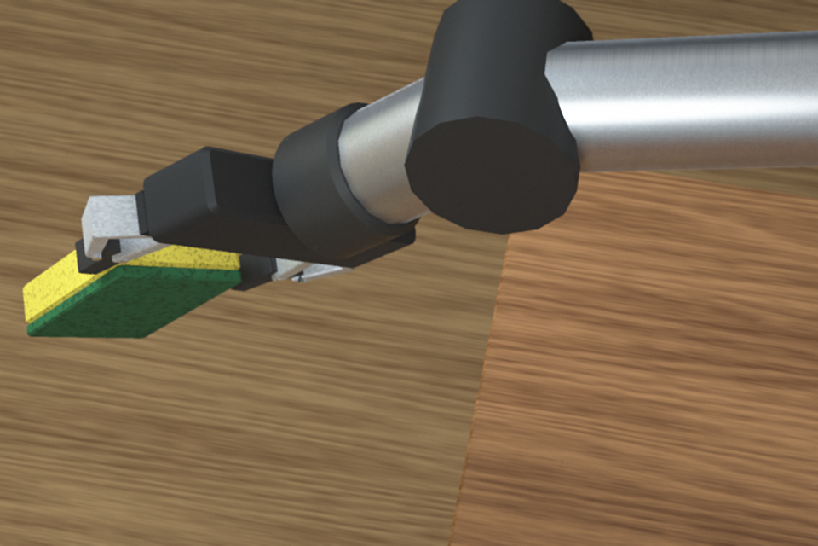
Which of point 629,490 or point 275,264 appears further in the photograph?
point 629,490

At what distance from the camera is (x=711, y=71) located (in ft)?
2.08

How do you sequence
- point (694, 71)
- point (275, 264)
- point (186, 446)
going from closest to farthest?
point (694, 71), point (275, 264), point (186, 446)

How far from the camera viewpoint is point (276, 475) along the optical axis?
71.84 inches

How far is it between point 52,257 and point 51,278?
120.3 cm

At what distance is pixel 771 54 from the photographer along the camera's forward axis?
0.63 meters

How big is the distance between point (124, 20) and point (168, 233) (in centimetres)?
160.3

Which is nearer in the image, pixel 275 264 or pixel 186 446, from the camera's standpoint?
pixel 275 264

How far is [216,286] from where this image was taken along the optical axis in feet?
2.68

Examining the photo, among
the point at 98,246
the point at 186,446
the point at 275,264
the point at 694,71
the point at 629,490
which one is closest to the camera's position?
the point at 694,71

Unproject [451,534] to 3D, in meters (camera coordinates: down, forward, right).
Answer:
(0.143, 0.900, 0.023)

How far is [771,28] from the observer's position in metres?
2.28

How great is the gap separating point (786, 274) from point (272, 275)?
1.158ft

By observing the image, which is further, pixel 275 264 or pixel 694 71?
pixel 275 264

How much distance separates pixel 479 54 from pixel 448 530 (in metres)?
1.19

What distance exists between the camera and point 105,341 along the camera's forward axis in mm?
1930

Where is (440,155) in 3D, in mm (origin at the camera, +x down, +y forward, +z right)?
(-46, 651, 13)

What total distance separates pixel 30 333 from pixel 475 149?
12.26 inches

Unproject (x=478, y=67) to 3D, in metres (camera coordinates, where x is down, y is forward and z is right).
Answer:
(-0.081, 0.648, 0.027)

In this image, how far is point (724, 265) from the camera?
3.343 feet

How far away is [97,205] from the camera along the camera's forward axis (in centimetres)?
72.9

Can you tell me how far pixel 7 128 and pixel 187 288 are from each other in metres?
1.40

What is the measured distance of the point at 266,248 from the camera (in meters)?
0.76
